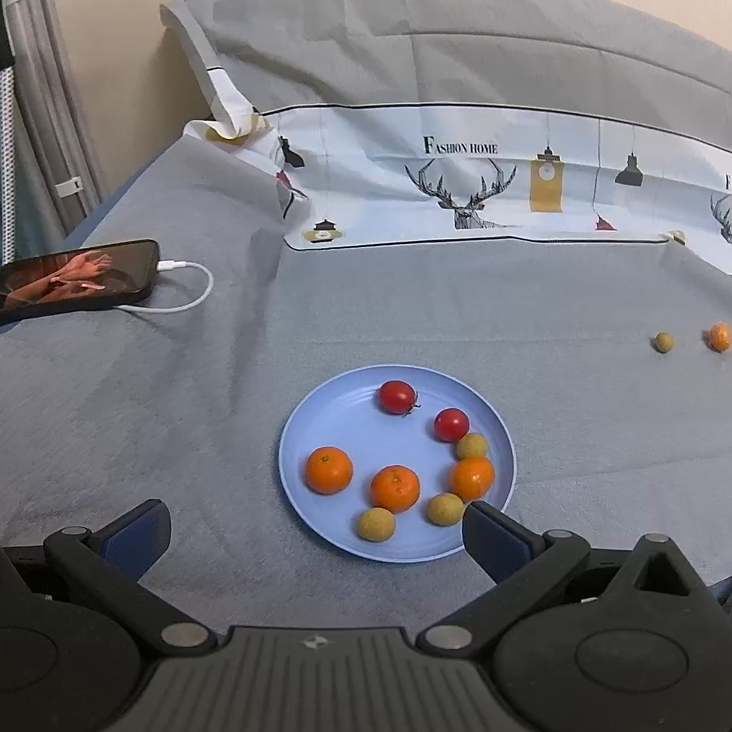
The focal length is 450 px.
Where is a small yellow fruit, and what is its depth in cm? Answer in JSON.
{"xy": [377, 525], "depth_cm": 32.8}
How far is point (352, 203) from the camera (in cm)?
69.6
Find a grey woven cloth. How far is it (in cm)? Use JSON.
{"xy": [85, 415], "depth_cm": 25.9}
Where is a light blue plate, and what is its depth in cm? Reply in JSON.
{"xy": [340, 413], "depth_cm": 42.0}
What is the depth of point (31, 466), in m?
0.23
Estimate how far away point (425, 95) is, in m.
0.58
